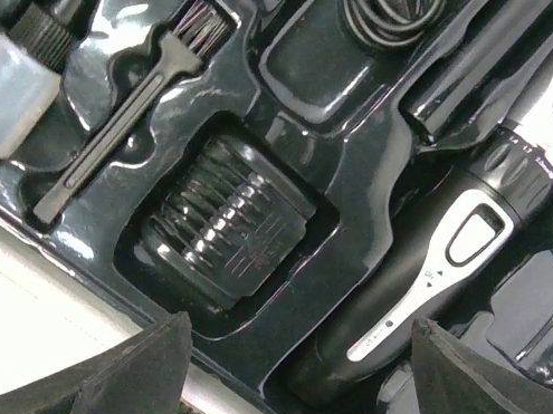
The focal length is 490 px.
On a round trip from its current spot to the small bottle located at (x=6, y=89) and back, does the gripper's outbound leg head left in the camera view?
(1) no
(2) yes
2
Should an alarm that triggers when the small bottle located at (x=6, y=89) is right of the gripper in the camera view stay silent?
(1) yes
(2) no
1
